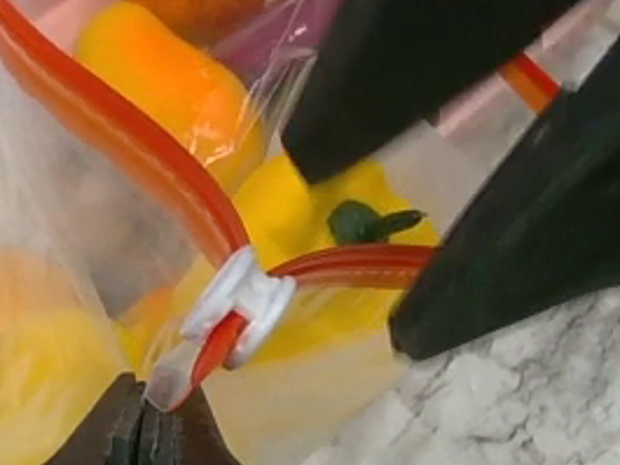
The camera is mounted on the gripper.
Q: the depth at the spot at (186, 456)? Measure in cm.
A: roughly 10.2 cm
Q: Does the camera see the spot at (251, 323) from a shorter distance than the spot at (387, 3)?
A: yes
Q: I need to know if the spot at (225, 293) is closer than 30 cm to the camera.
A: yes
Q: depth from camera for the spot at (396, 8)
Measure in cm.
A: roughly 15.1 cm
Q: Work out how far the spot at (66, 1) is from the camera's viewpoint. Measure in cm.
A: roughly 46.1 cm
